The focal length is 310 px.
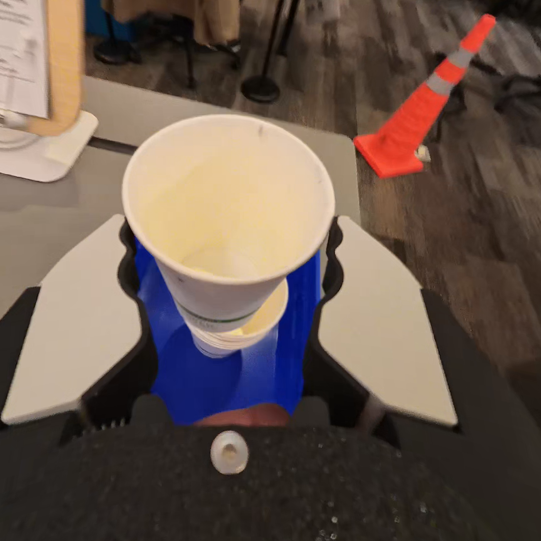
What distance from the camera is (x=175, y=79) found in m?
1.684

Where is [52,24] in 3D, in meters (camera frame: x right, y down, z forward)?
(-0.220, -0.249, 0.264)

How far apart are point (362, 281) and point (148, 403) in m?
0.064

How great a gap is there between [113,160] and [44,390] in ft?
1.627

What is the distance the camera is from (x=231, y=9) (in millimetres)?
1262

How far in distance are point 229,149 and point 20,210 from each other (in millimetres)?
403

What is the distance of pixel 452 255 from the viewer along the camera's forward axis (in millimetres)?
1560

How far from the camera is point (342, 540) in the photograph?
0.047m

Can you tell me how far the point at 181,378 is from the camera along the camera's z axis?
1.158ft

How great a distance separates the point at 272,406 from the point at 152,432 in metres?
0.289

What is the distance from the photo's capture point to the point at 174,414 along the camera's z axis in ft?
1.107

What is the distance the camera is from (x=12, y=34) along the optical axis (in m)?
0.262

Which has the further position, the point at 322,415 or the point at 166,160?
the point at 166,160

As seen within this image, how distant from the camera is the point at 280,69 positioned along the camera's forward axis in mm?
1969

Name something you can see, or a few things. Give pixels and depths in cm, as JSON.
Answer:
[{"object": "blue bin", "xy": [204, 384], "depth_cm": 35.7}]

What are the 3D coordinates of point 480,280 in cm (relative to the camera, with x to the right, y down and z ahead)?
(92.0, 3.0, 152.7)
